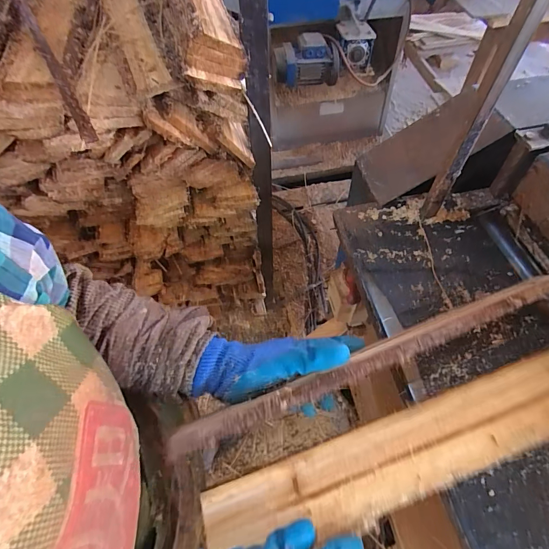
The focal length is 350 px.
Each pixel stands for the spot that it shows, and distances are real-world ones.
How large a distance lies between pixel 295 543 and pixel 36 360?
0.257 m

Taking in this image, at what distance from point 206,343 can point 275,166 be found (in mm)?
1568

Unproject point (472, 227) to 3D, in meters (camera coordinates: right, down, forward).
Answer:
(0.330, -0.080, 0.538)

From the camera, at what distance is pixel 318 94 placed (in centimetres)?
148.4

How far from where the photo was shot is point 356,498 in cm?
35.3

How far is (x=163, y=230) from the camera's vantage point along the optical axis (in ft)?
2.402

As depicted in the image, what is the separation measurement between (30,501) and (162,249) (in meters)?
0.590

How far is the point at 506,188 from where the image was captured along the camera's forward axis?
0.526 metres

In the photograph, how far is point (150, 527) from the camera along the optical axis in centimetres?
35.4

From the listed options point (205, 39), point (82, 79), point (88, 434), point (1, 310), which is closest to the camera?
point (1, 310)

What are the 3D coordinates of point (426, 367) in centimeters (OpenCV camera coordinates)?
(19.3, 11.2, 43.6)

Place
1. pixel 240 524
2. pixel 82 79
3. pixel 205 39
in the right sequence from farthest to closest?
pixel 82 79 → pixel 205 39 → pixel 240 524

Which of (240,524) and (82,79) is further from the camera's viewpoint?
(82,79)

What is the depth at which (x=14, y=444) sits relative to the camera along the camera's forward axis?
0.185 meters

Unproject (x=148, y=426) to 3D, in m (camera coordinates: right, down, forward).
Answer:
(-0.134, 0.161, 0.423)

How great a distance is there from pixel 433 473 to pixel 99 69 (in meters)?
0.682

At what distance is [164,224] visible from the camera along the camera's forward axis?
26.98 inches

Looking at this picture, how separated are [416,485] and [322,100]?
1.555 m

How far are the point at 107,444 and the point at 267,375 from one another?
0.527ft

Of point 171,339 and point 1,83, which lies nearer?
point 171,339

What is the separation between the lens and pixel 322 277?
1436mm

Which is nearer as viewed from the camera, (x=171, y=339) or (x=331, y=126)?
(x=171, y=339)

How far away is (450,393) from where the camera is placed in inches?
15.63
